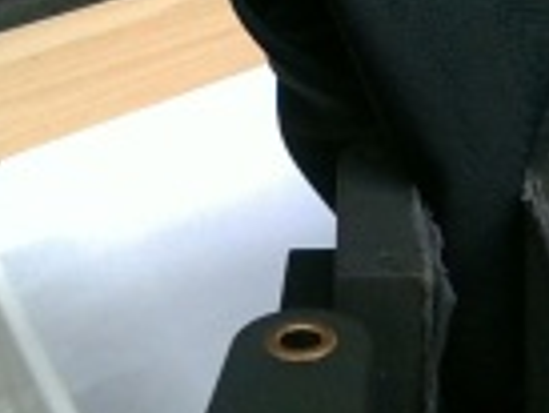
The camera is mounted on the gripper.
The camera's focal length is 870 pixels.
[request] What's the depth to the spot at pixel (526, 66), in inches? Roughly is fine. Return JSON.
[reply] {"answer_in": 4}
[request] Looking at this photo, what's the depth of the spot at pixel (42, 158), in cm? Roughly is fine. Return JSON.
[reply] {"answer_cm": 39}
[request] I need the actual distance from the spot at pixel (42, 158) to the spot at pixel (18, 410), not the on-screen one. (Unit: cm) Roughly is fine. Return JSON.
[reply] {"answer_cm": 12}
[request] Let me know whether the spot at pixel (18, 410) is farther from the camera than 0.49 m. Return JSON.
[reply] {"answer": false}
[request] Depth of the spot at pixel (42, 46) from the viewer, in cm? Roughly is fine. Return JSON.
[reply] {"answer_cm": 46}
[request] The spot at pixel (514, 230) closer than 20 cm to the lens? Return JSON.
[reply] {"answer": true}
